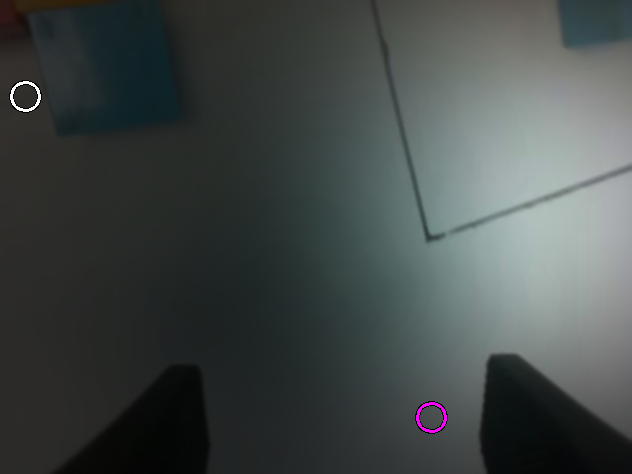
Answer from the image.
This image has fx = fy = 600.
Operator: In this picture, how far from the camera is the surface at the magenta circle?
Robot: That's 32.2 centimeters.
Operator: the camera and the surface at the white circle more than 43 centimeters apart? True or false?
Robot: False.
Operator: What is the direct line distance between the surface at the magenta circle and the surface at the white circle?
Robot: About 24.4 centimeters.
